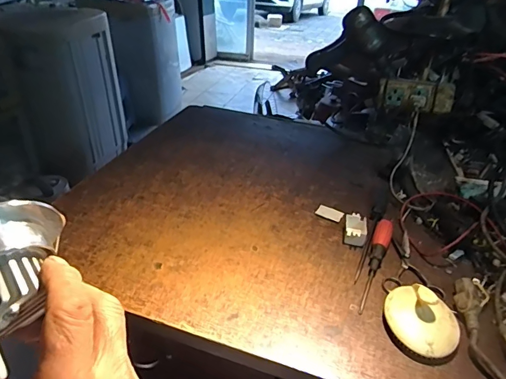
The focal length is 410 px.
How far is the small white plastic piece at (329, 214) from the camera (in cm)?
62.9
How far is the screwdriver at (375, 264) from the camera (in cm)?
52.6
